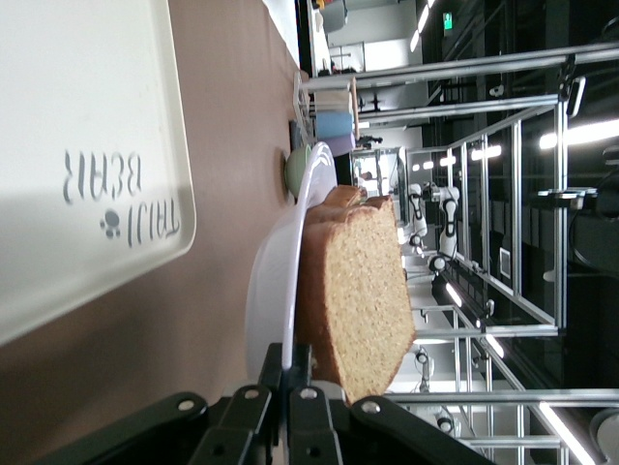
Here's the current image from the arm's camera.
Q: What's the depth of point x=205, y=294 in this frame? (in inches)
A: about 15.4 in
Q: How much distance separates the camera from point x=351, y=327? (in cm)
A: about 18.4 cm
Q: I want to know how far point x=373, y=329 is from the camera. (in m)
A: about 0.210 m
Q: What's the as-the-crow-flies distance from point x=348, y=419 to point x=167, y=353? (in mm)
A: about 240 mm
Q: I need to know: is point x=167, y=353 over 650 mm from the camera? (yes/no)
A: no
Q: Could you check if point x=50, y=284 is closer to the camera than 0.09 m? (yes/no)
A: no
